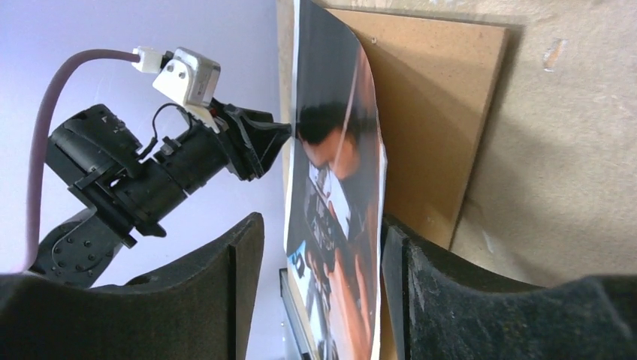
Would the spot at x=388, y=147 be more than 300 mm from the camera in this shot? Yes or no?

No

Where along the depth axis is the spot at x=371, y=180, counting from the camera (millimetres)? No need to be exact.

It's roughly 215 mm from the lens.

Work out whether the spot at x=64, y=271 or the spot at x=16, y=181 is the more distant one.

The spot at x=16, y=181 sits farther back.

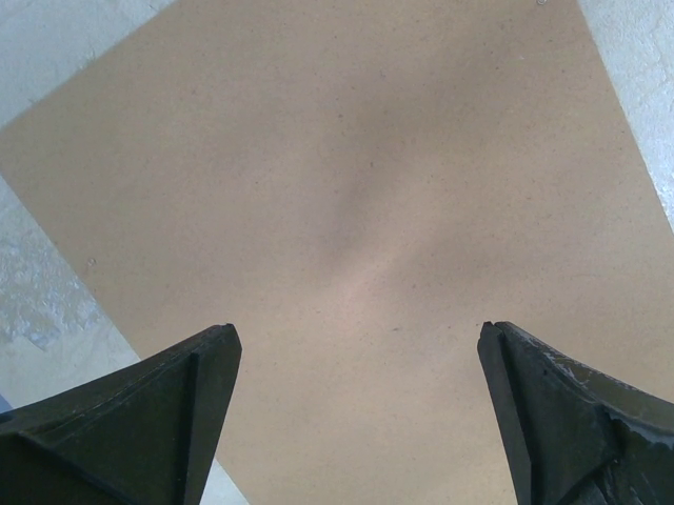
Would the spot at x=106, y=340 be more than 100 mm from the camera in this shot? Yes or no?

Yes

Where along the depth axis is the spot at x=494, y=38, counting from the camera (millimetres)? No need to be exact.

It's roughly 207 mm from the lens.

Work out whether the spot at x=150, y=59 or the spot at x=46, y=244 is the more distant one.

The spot at x=46, y=244 sits farther back.

